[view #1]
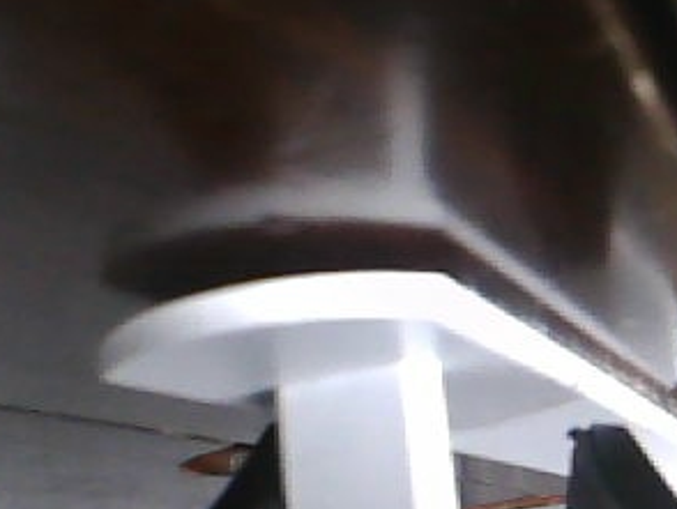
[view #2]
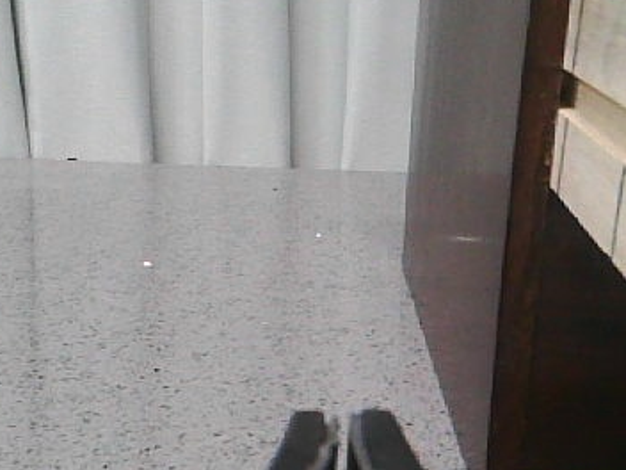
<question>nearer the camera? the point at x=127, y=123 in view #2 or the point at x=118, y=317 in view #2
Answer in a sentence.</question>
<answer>The point at x=118, y=317 in view #2 is the nearer one.</answer>
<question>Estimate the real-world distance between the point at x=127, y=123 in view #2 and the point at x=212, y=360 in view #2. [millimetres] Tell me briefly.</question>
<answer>About 404mm, straight-line.</answer>
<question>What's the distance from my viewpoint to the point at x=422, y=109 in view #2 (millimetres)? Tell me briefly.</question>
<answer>Maybe 462mm.</answer>
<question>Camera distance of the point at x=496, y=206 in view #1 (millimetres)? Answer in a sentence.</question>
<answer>The depth is 81mm.</answer>
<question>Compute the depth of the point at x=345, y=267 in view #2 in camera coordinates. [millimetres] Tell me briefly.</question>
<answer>Roughly 532mm from the viewpoint.</answer>
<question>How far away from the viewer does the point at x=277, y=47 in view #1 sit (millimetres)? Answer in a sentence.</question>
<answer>Its depth is about 57mm.</answer>
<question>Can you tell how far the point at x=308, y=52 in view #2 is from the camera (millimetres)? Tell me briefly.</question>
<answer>Somewhere near 757mm.</answer>
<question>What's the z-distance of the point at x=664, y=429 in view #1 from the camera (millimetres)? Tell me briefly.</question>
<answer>About 171mm from the camera.</answer>
